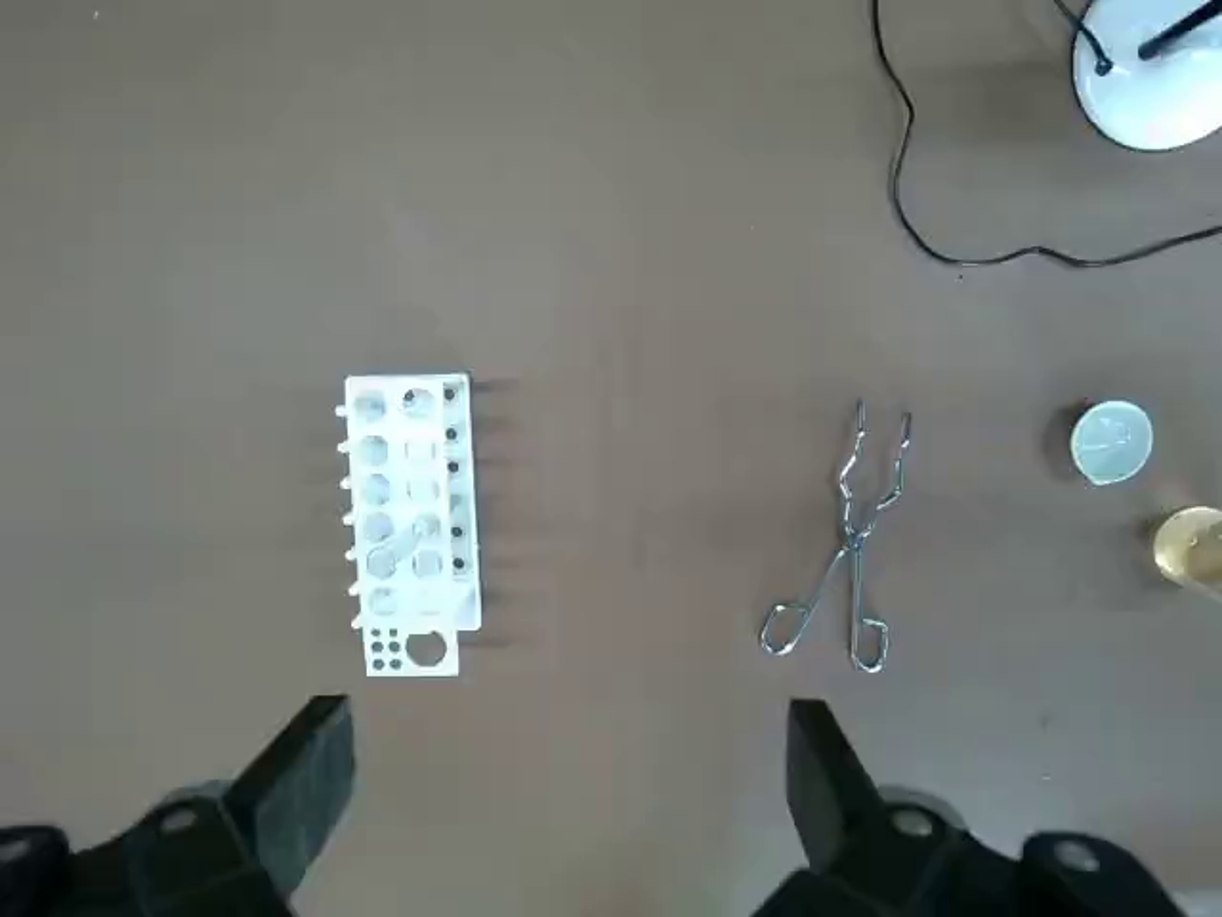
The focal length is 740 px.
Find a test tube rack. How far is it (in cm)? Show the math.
Location: (407, 524)
Endpoints: (402, 375), (418, 674)
Size in the image = √((418 - 402)² + (674 - 375)²) = 299 px
Physical size ≈ 22.1 cm
Distance from the camera = focal length × physical size / size in the image = 740 × 22.1 / 299 = 54.7 cm
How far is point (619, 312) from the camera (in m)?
0.603
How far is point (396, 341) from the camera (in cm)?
60.9
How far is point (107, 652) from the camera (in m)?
0.657
